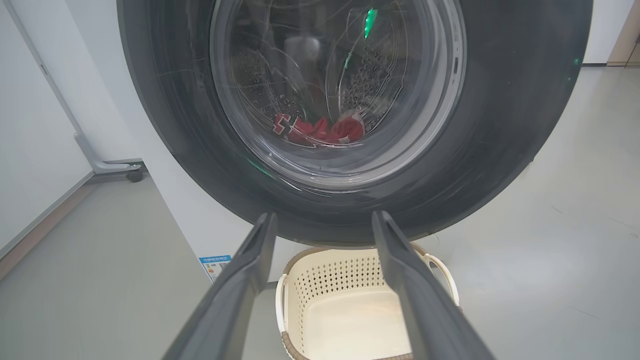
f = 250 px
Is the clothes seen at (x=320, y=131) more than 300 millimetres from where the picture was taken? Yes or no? Yes.
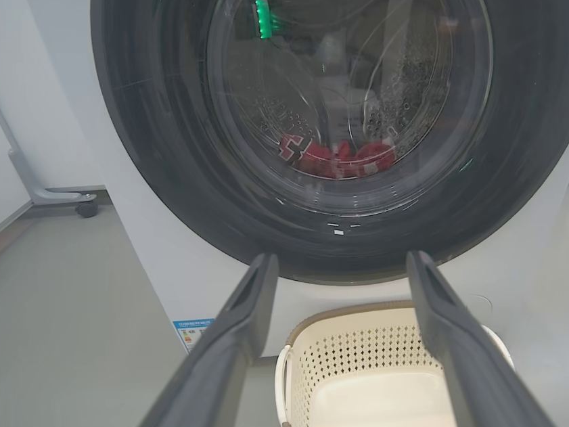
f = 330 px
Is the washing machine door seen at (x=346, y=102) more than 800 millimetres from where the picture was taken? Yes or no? No.
